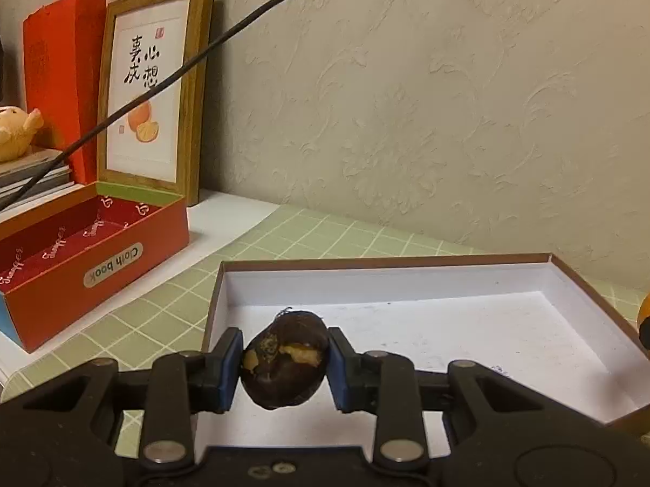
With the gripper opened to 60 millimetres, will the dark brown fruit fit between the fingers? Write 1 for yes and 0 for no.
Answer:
1
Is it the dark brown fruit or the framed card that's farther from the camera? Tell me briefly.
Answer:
The framed card, by depth.
